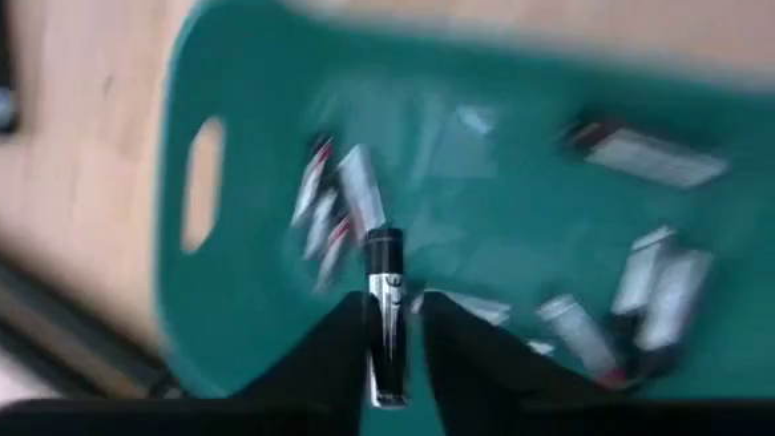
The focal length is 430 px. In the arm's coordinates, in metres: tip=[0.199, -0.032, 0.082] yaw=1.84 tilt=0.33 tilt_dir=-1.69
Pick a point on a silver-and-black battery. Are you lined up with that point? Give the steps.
Silver-and-black battery: pixel (383, 239)
Spot straight below the gripper: (393, 314)
Gap right in the image ≈ -0.003 m
Gap up in the image ≈ 0.019 m
Image right, in the arm's axes = (cos(yaw), sin(yaw)) = (cos(1.84), sin(1.84)) = (-0.266, 0.964)
Image up, in the arm's axes = (-sin(yaw), cos(yaw)) = (-0.964, -0.266)
Move = gap right × image right + gap up × image up = -0.003 × (-0.266, 0.964) + 0.019 × (-0.964, -0.266) = (-0.018, -0.008) m
New position = tip + move = (0.199, -0.032) + (-0.018, -0.008) = (0.181, -0.040) m
Distance to move = √((-0.018)² + (-0.008)²) = 0.01970 m
Lined up (within 0.02 m)? 0.01970 < 0.02, so yes
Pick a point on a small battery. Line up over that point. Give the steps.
Small battery: pixel (678, 286)
Spot straight below the gripper: (393, 314)
Gap right in the image ≈ 0.094 m
Gap up in the image ≈ -0.012 m, after correcting for the viewing angle (in raw pixels, the point is above the landing spot)
Image right, in the arm's axes = (cos(yaw), sin(yaw)) = (cos(1.84), sin(1.84)) = (-0.266, 0.964)
Image up, in the arm's axes = (-sin(yaw), cos(yaw)) = (-0.964, -0.266)
Move = gap right × image right + gap up × image up = 0.094 × (-0.266, 0.964) + (-0.012) × (-0.964, -0.266) = (-0.013, 0.094) m
New position = tip + move = (0.199, -0.032) + (-0.013, 0.094) = (0.186, 0.062) m
Distance to move = √((-0.013)² + 0.094²) = 0.095 m
Already lined up (within 0.02 m)? 0.095 ≥ 0.02, so no
